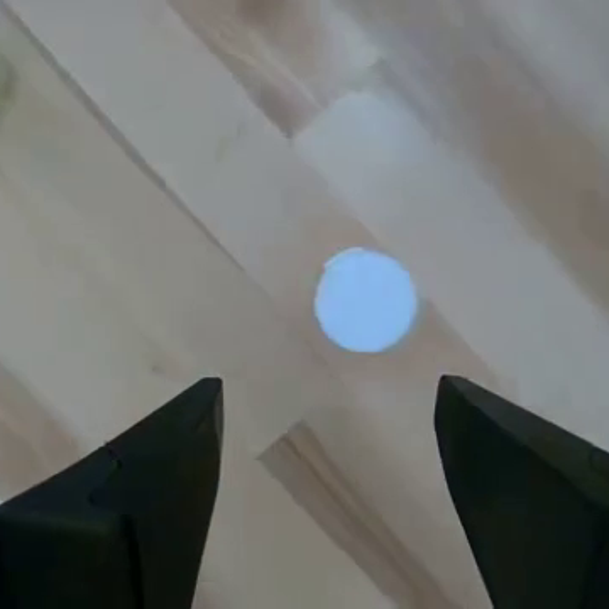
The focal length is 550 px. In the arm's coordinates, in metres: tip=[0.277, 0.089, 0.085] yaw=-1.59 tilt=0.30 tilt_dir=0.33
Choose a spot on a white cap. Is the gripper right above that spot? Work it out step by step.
White cap: pixel (366, 293)
Spot straight below the gripper: (338, 338)
Offset right in the image ≈ 0.008 m
Offset up in the image ≈ 0.020 m
Image right, in the arm's axes = (cos(yaw), sin(yaw)) = (cos(-1.59), sin(-1.59)) = (-0.019, -1.000)
Image up, in the arm's axes = (-sin(yaw), cos(yaw)) = (1.000, -0.019)
Move = offset right * image right + offset up * image up = 0.008 * (-0.019, -1.000) + 0.020 * (1.000, -0.019) = (0.020, -0.008) m
New position = tip + move = (0.277, 0.089) + (0.020, -0.008) = (0.297, 0.081) m
Length of the move = sqrt(0.020^2 + (-0.008)^2) = 0.022 m
Lined up (within 0.02 m)? 0.022 >= 0.02, so no
